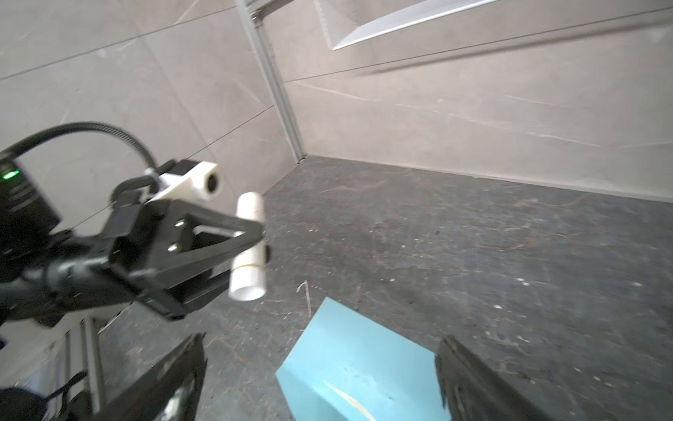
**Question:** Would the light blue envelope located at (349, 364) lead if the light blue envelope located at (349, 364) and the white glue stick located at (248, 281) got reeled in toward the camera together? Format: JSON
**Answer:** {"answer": "no"}

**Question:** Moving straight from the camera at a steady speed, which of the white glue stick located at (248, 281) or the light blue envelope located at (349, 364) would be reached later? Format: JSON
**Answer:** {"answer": "the light blue envelope"}

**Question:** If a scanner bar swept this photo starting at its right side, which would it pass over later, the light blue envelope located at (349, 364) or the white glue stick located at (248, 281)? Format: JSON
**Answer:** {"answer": "the white glue stick"}

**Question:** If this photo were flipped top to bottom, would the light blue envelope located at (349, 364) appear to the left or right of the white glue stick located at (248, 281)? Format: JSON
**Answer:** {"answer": "right"}

